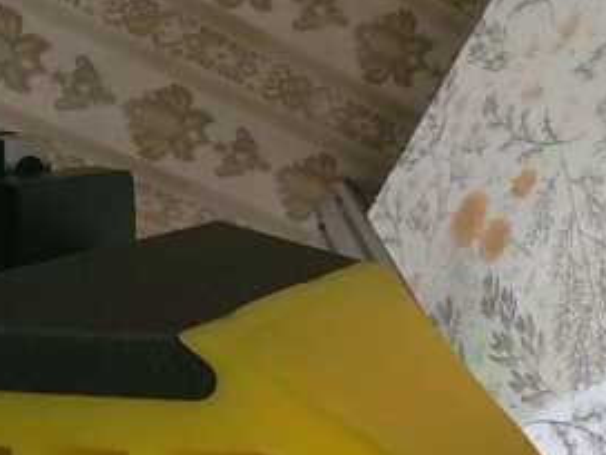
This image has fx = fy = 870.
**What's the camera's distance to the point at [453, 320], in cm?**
54.0 centimeters

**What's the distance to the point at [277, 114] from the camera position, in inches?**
29.6 inches

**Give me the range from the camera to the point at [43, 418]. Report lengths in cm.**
8.0 centimeters

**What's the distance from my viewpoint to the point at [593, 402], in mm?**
400 millimeters

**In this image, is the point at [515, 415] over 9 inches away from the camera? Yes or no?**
yes

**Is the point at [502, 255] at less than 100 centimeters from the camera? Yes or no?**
yes

